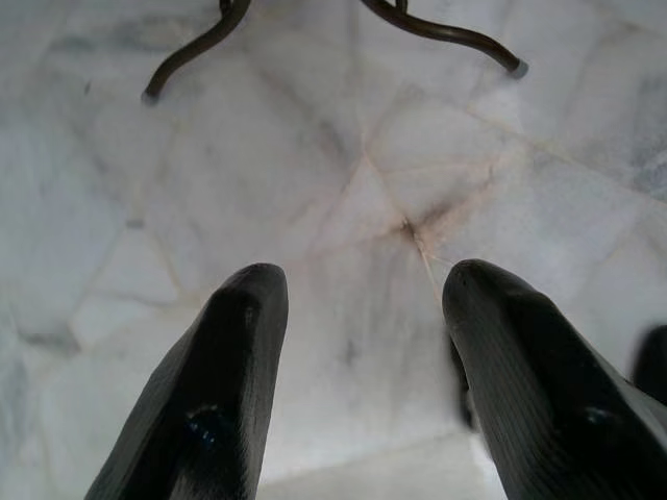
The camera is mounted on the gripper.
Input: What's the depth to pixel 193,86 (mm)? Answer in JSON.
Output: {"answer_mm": 812}
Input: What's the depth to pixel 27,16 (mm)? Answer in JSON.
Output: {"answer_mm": 853}
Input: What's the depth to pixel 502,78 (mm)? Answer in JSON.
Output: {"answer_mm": 706}
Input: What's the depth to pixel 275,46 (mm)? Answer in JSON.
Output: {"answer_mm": 808}
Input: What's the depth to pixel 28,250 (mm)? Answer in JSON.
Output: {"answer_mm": 793}
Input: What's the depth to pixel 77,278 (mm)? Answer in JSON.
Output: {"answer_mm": 760}
